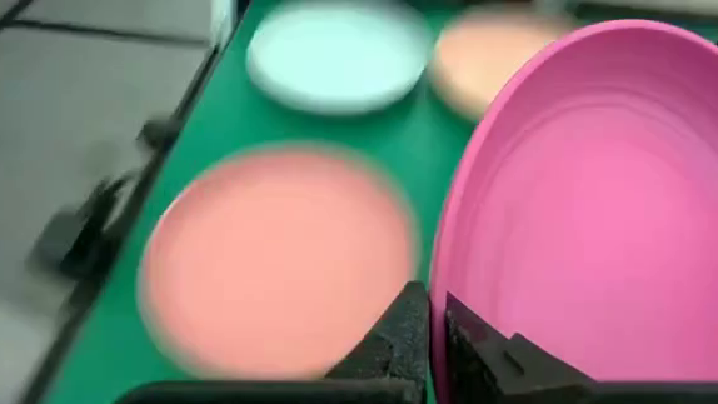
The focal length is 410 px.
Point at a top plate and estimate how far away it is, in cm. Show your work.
Pixel: (340, 50)
Edges: (248, 57), (428, 57)
Apparent span = 428 - 248 = 180 px
Actual span: about 18.6 cm
Distance = focal length * actual span / apparent span = 410 * 18.6 / 180 = 42.4 cm
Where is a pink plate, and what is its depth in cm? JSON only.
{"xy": [611, 245], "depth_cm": 14.6}
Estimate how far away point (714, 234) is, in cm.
16.2
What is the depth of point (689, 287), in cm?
15.5
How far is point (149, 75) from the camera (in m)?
1.576
